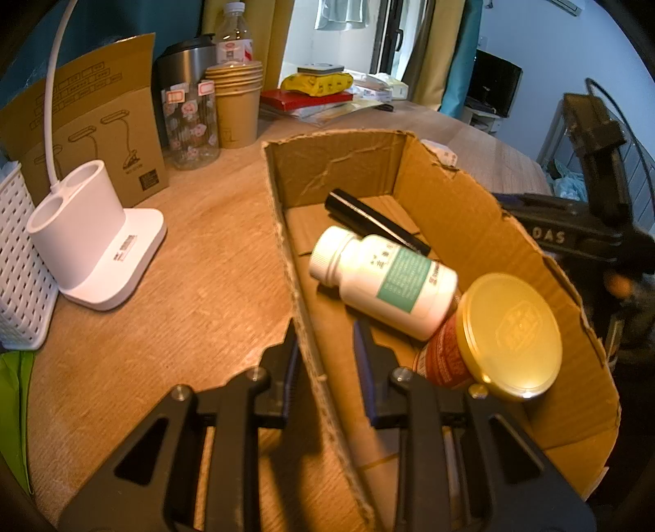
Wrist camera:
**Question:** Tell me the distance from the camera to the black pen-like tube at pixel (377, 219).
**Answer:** 174 mm.

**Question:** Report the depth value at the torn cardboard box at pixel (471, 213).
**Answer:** 141 mm.

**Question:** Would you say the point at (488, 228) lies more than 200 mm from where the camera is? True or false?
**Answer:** False.

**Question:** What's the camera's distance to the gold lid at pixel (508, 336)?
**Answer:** 73 mm.

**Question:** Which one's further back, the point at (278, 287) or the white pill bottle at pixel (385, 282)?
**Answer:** The point at (278, 287).

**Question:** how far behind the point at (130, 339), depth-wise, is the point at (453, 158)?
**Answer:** 144 mm.

